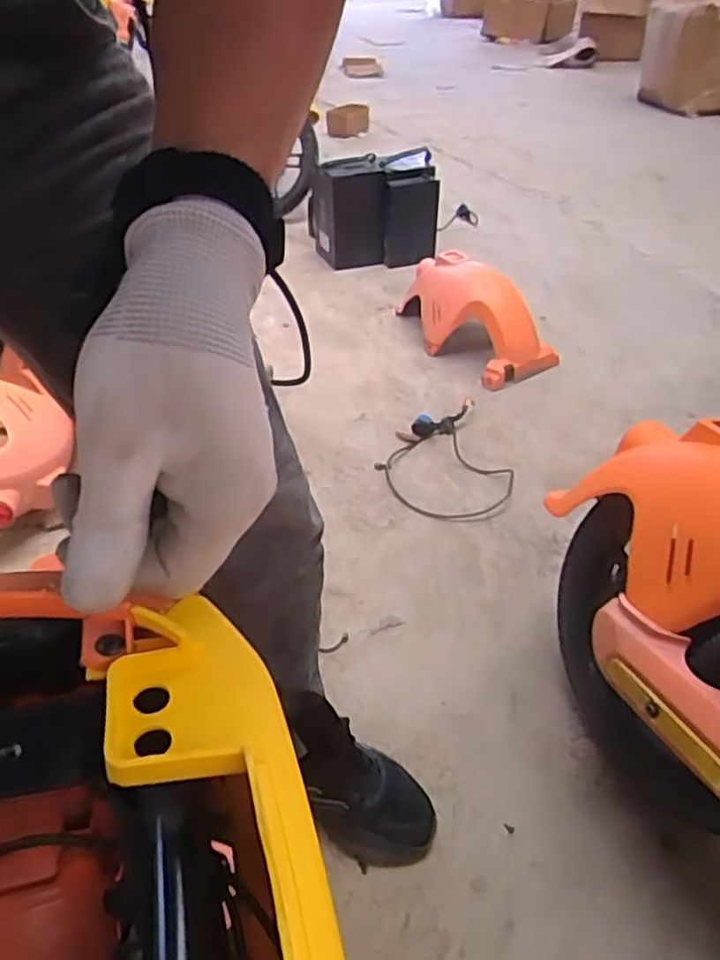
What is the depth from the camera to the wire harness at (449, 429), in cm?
126.2
